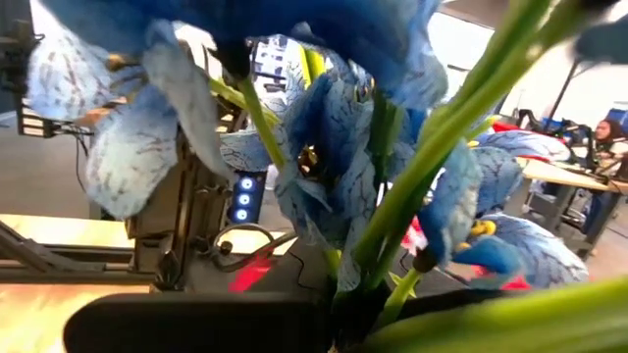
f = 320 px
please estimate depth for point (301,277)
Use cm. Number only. 6.3
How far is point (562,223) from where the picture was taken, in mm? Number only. 2939
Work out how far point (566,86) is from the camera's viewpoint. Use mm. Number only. 3300
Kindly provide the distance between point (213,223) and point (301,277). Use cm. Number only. 27.9
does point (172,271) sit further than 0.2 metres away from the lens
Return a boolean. true
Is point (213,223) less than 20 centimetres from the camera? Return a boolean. false
